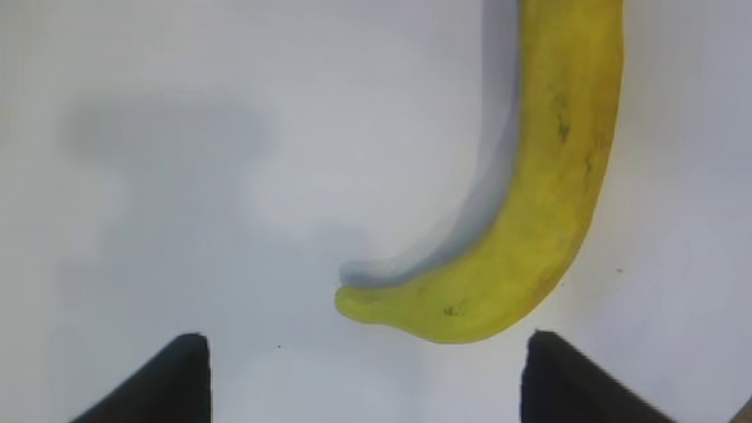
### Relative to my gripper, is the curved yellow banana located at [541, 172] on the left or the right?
Right.

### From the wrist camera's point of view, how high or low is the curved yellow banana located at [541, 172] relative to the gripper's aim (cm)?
1.4 cm up.

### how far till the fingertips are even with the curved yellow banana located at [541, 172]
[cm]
10.3 cm.

